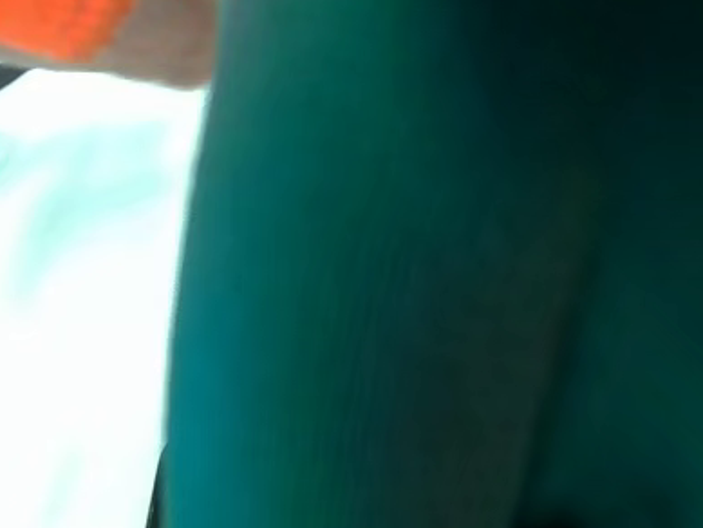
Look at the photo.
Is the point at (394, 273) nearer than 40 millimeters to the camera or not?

No

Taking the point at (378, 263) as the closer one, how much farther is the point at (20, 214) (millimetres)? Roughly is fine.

Estimated 266 millimeters.

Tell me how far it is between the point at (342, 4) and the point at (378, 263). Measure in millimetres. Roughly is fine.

Best guess: 20 millimeters.

